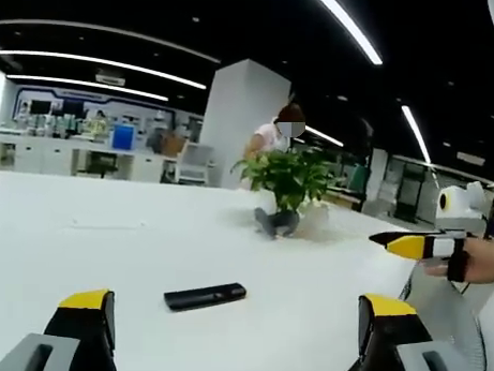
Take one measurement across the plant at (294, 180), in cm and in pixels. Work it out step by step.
True span ≈ 30.3 cm
Edges: (252, 182), (332, 180)
Apparent span = √((332 - 252)² + (182 - 180)²) = 80 px
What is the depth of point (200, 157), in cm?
282.4
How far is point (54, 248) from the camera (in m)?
0.341
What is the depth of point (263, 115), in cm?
314.0
